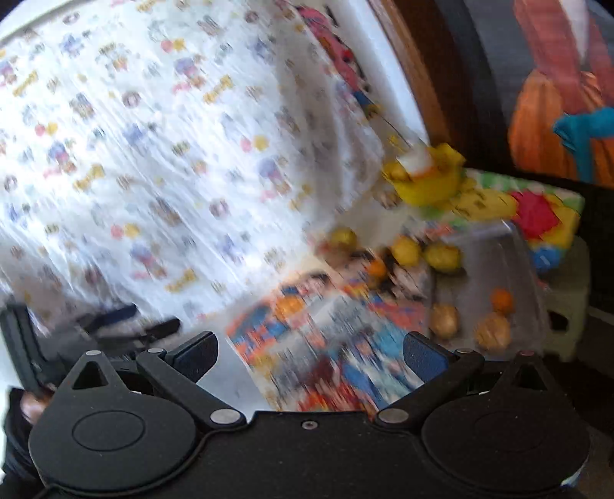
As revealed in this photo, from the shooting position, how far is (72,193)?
0.39 metres

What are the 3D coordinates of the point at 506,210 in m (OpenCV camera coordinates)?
(0.452, -0.125, 0.540)

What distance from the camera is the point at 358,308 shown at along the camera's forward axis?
0.54 m

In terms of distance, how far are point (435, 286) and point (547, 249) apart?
0.23 m

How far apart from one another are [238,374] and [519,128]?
1.04 meters

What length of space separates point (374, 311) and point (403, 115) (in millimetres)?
604

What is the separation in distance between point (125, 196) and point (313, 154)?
0.41 m

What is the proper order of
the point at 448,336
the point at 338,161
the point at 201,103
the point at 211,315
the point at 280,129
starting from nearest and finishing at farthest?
1. the point at 448,336
2. the point at 201,103
3. the point at 280,129
4. the point at 211,315
5. the point at 338,161

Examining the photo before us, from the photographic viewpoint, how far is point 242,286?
1.995ft

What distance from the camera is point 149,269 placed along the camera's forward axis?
0.51 m

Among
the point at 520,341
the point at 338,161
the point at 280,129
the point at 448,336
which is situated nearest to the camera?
the point at 520,341

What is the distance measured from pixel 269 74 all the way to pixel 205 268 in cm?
42.0

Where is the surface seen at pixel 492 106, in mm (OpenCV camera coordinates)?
(578, -499, 667)

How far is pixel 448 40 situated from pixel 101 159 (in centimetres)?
95.9

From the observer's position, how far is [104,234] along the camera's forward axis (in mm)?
446

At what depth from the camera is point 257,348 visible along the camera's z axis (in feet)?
1.87

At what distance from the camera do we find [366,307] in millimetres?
538

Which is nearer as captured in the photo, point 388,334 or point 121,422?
point 121,422

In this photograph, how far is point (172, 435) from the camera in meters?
0.04

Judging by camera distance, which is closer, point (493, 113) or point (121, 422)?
point (121, 422)

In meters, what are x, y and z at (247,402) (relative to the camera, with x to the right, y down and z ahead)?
(-0.115, 0.256, 0.481)

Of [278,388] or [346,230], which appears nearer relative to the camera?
[278,388]

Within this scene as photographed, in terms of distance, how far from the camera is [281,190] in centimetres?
57.9
